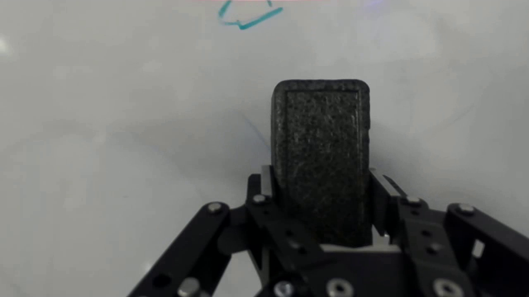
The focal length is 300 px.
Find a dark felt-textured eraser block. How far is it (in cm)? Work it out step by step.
Location: (320, 107)
Edge pixels: (272, 164), (368, 162)
Size in the image = sqrt((368 - 272)^2 + (164 - 162)^2) = 96 px
Actual size: about 4.6 cm
Depth = focal length * actual size / size in the image = 300 * 4.6 / 96 = 14.4 cm
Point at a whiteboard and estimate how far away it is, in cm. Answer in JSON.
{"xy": [140, 78], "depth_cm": 21.7}
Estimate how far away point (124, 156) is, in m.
0.222
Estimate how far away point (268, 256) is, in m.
0.103
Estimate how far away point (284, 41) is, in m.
0.217
